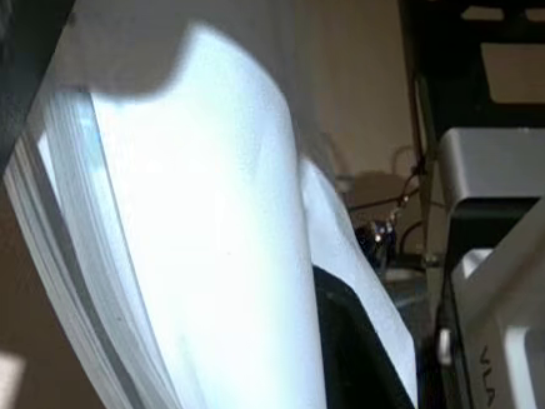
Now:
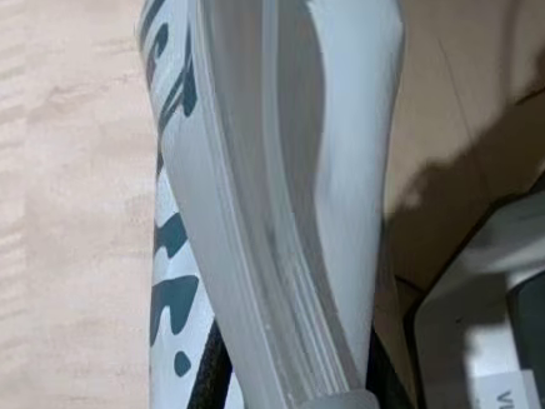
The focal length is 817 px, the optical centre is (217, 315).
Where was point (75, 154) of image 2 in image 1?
out of view
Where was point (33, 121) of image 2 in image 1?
out of view
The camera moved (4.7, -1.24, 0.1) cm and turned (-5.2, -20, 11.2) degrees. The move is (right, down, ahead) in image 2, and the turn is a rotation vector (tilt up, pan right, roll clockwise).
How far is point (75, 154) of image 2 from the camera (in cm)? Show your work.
Same point in image 1: out of view, so can't triangulate
Depth by eye: about 31.6 cm
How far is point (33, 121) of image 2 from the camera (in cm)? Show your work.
Same point in image 1: out of view, so can't triangulate
Depth by eye: about 32.5 cm
